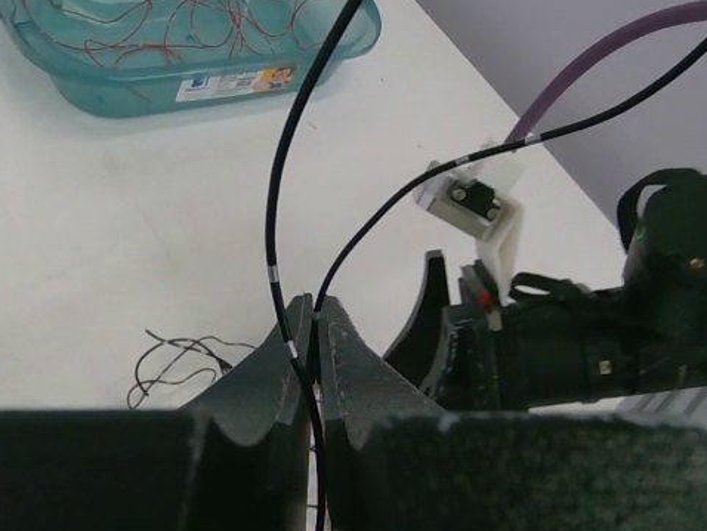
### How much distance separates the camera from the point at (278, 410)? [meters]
0.077 meters

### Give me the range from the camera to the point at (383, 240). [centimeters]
58.5 centimeters

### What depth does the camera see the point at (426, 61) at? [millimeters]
756 millimeters

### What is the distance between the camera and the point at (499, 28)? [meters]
0.808 meters

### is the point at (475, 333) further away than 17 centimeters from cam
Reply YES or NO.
YES

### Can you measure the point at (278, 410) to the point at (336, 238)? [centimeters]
49.0 centimeters

